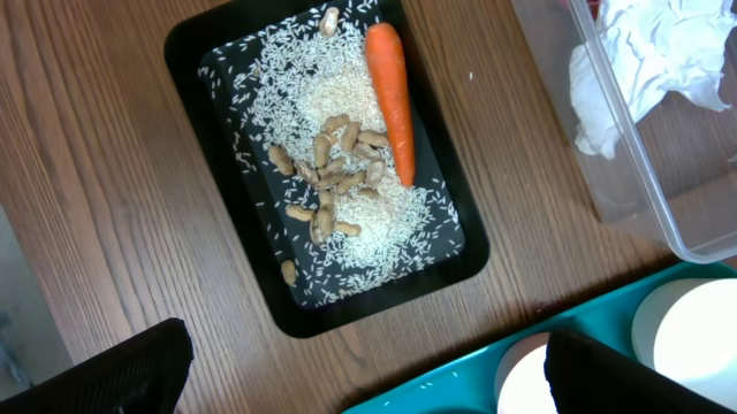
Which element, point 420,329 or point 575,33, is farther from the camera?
point 420,329

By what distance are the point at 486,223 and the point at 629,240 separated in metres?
0.133

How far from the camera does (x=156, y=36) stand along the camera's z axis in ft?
1.063

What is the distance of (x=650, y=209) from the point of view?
0.244 metres

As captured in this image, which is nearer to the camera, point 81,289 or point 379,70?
point 379,70

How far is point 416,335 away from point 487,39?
272 mm

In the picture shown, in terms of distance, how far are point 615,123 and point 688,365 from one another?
22.3cm

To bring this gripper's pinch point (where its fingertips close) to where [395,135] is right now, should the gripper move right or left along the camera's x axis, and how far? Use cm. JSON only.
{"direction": "right", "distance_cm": 2.2}

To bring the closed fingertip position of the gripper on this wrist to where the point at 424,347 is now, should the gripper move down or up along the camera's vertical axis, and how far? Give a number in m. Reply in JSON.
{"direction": "down", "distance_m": 0.097}

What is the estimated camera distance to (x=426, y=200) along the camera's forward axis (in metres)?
0.332

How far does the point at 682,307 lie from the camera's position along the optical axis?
11.52 inches

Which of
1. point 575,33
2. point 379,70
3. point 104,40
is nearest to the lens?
point 575,33

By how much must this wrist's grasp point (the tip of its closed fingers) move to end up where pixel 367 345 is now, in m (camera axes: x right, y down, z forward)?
(-0.001, 0.094, 0.252)

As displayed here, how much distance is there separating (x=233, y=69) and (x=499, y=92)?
0.234 m

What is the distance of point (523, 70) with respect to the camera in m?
0.326

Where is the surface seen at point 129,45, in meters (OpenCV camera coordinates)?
(-0.211, -0.143, 0.325)

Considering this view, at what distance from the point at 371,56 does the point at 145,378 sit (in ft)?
0.908

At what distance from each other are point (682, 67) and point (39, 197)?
54.9 centimetres

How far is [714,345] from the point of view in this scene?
11.99 inches

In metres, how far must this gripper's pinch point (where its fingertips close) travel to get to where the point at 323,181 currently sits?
0.243

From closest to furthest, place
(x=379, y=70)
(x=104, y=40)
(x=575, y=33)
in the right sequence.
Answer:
(x=575, y=33), (x=379, y=70), (x=104, y=40)

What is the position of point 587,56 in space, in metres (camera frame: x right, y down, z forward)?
(0.146, -0.102, 0.249)

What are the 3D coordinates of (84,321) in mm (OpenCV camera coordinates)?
(-266, 106, 345)

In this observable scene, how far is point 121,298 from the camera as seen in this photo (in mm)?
343

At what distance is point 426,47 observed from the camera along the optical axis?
32.5 cm

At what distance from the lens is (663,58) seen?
282mm
